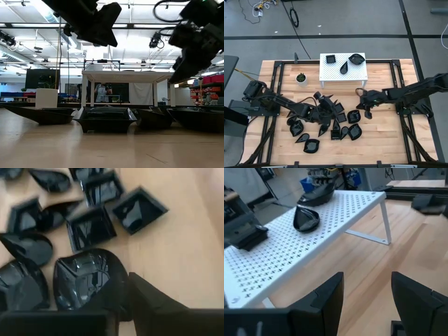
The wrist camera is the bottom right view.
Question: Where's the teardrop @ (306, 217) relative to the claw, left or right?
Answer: Left.

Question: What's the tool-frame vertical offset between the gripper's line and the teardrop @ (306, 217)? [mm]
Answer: Up by 22 millimeters.

